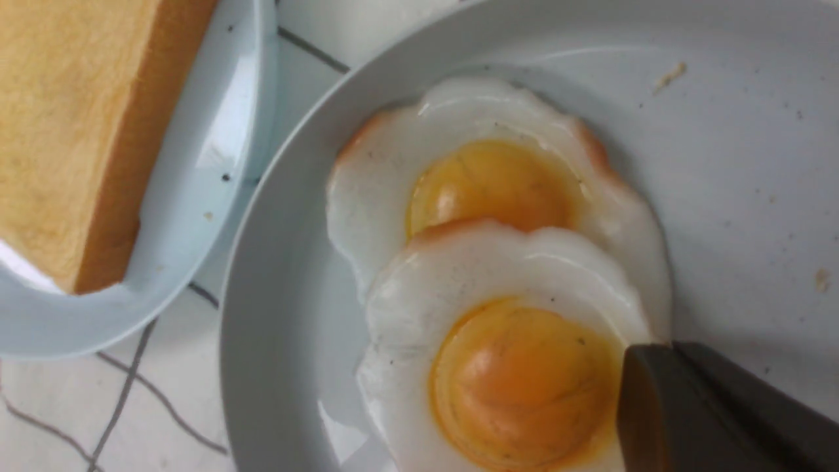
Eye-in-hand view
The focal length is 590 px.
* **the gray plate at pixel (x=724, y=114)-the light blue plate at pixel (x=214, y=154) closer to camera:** The gray plate.
